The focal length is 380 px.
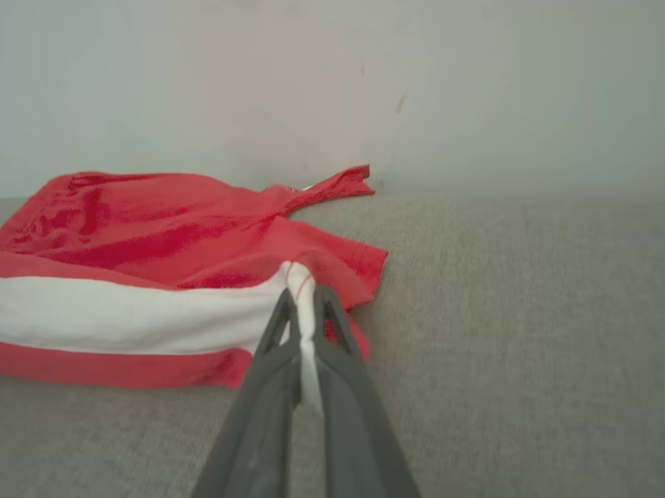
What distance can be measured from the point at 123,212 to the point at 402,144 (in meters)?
0.25

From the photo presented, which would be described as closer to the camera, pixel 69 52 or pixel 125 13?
pixel 125 13

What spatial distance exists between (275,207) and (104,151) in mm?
333

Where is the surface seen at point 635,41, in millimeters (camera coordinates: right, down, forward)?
(203, -139, 255)

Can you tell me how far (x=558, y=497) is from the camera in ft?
0.44

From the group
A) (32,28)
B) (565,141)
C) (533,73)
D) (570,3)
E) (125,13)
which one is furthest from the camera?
(32,28)

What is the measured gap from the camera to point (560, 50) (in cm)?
27.2

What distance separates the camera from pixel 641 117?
0.927ft

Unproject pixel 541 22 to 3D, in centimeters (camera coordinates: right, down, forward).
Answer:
(14.4, -15.6, 26.5)

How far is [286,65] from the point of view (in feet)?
1.12

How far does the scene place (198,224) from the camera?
0.931ft

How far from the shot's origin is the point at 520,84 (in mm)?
294

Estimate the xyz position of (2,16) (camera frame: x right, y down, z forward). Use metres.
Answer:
(-0.369, -0.261, 0.399)

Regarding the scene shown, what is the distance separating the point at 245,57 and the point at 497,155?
24.3cm

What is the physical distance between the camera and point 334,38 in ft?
1.03

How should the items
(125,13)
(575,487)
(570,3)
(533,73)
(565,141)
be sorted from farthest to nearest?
1. (125,13)
2. (565,141)
3. (533,73)
4. (570,3)
5. (575,487)

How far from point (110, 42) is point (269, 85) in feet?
0.59

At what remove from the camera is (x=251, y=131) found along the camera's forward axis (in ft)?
1.31

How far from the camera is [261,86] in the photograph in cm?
36.1

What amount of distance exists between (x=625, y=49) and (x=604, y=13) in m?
0.03

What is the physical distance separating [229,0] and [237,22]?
0.057ft

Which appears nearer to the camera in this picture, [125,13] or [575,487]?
[575,487]

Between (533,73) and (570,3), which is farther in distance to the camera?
(533,73)
